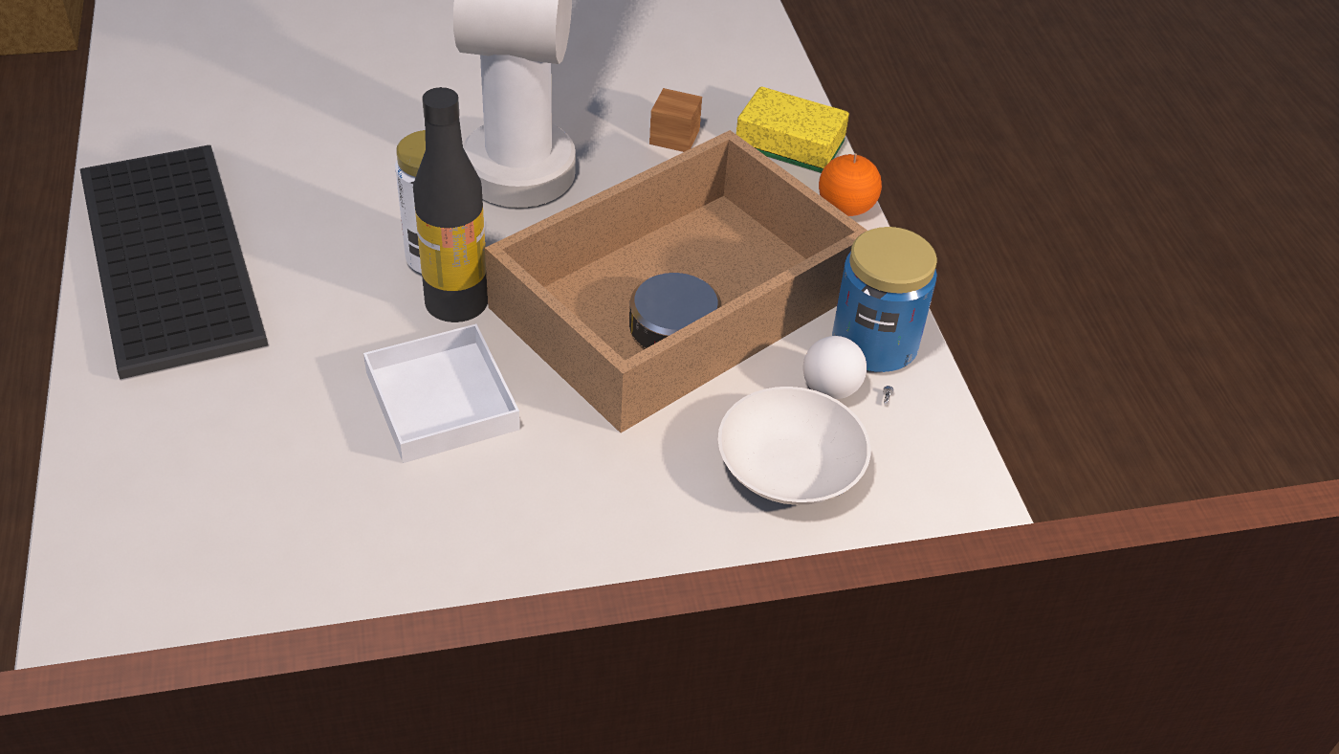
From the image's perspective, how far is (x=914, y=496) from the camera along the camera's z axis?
47.53 inches

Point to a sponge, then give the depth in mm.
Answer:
(793, 128), 1496 mm

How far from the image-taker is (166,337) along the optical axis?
1.273m

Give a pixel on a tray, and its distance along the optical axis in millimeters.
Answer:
(441, 392), 1258 millimeters

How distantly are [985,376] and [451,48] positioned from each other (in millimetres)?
1271

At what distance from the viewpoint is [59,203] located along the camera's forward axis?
2.734m

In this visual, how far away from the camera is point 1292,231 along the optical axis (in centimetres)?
286.4

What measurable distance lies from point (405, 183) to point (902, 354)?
478 millimetres

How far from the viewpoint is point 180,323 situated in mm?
1282

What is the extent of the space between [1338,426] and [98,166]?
207.1 centimetres

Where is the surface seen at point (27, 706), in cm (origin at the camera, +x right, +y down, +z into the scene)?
(-24.8, 12.7, 54.6)

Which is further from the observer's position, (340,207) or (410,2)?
(410,2)

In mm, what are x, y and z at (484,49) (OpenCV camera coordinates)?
(-174, -307, 1329)

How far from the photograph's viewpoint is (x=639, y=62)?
1.635 meters

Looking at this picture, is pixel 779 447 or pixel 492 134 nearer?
pixel 779 447

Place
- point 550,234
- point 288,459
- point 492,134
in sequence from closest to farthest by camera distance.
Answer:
point 288,459 → point 550,234 → point 492,134

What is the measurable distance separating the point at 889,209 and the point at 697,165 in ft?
4.932

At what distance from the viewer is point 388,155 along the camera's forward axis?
1493mm

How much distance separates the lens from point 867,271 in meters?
1.232
